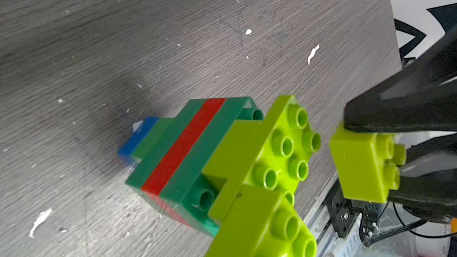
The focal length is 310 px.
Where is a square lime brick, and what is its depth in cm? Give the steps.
Position in the image: (364, 161)
Endpoints: (332, 158), (399, 173)
Span in the image = sqrt((399 - 332)^2 + (173 - 158)^2) = 69 px
Physical span ≈ 2.8 cm
Depth = focal length * physical span / span in the image = 310 * 2.8 / 69 = 12.6 cm
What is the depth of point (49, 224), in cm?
17.8
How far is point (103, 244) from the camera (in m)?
0.200
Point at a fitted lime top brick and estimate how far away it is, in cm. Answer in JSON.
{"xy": [261, 255], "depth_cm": 9.8}
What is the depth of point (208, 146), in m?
0.149
